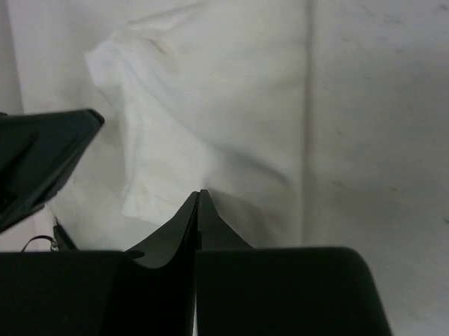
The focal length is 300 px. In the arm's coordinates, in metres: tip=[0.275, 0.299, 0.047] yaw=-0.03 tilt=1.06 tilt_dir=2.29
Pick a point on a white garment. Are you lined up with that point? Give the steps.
White garment: pixel (201, 80)
Going straight down, the gripper lands at: (232, 188)
Error right in the image ≈ -0.021 m
Error up in the image ≈ 0.058 m
Image right, in the arm's axes = (cos(yaw), sin(yaw)) = (cos(-0.03), sin(-0.03)) = (1.000, -0.030)
Image up, in the arm's axes = (-sin(yaw), cos(yaw)) = (0.030, 1.000)
Move = error right × image right + error up × image up = -0.021 × (1.000, -0.030) + 0.058 × (0.030, 1.000) = (-0.019, 0.059) m
Goal = tip + move = (0.275, 0.299) + (-0.019, 0.059) = (0.256, 0.358) m
Length of the move = √((-0.019)² + 0.059²) = 0.062 m
Lined up (within 0.02 m)? 0.062 ≥ 0.02, so no
